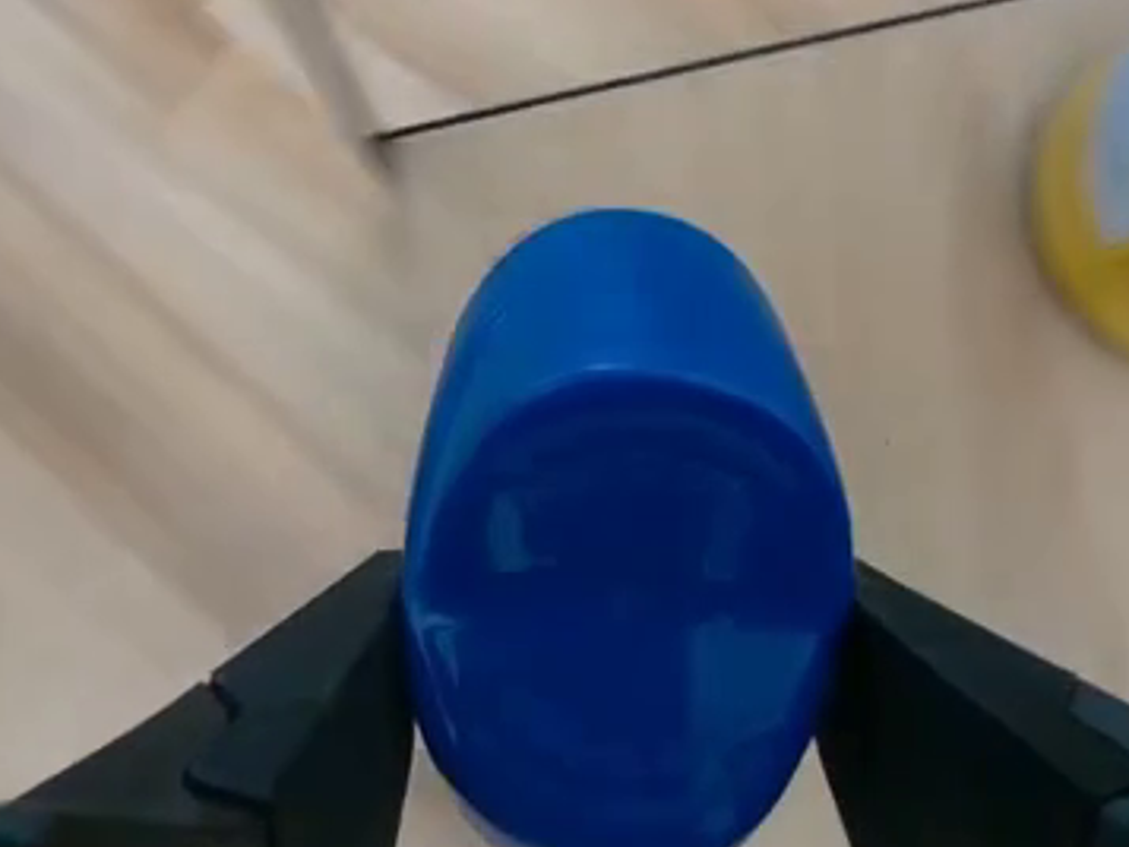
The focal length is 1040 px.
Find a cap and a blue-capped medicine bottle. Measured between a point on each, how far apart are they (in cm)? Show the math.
Cap: at (624, 409), depth ≈ 8.2 cm
Blue-capped medicine bottle: at (624, 516), depth ≈ 8.5 cm
Gap across the image ≈ 0.9 cm
Depth gap = 8.5 − 8.2 = 0.3 cm
Total distance = √(gap across the image² + depth gap²) = √(0.9² + 0.3²) = 0.9 cm
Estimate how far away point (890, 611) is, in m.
0.09
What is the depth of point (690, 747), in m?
0.09
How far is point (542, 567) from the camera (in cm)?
8.6
